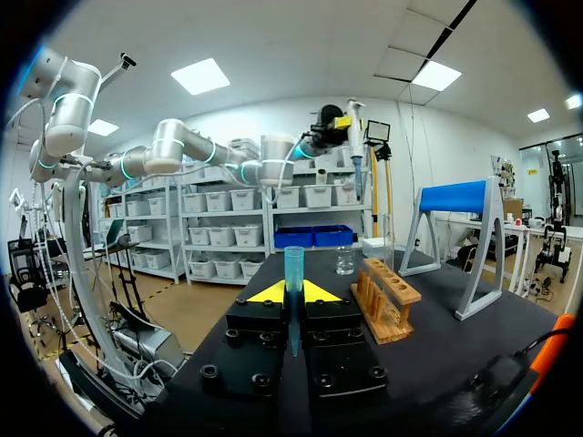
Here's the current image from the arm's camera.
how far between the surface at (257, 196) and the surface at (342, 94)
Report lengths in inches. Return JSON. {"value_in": 78.1}
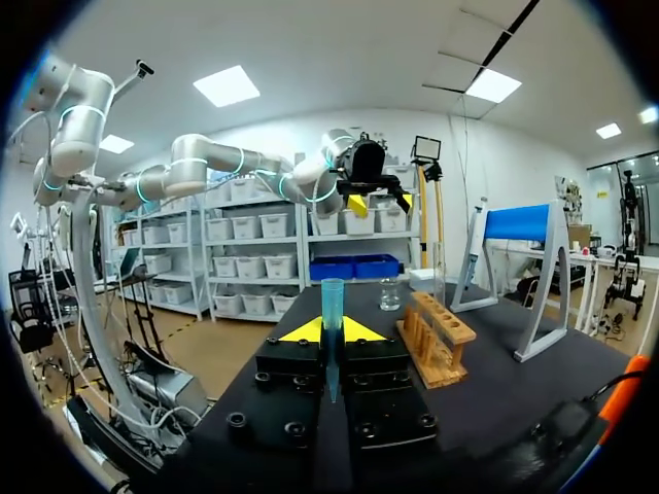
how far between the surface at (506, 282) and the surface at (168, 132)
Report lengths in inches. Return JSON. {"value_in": 212.8}
